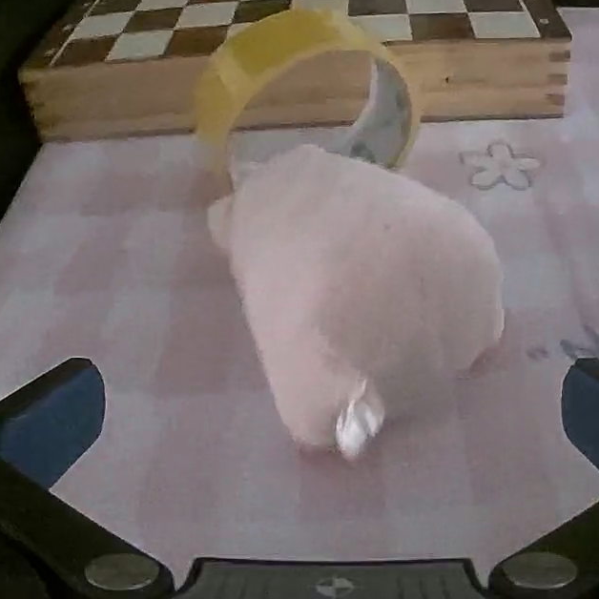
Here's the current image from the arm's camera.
> Suppose the chessboard box at column 83, row 92 gets bumped rightward in the photo. Does that move it toward the centre? Format: JSON
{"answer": "yes"}
> Nudging the chessboard box at column 83, row 92 so it sits further from the image's vertical centre line means moving it which way, left or right? Format: JSON
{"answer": "left"}
